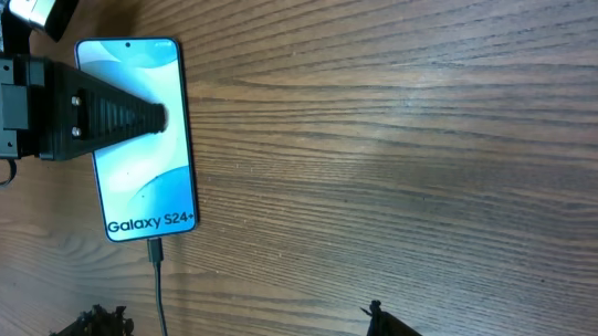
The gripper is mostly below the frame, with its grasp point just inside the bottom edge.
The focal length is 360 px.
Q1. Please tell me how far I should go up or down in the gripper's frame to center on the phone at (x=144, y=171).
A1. 0.030 metres down

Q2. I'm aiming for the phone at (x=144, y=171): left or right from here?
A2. left

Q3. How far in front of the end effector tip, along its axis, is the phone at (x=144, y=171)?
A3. 0.199 metres

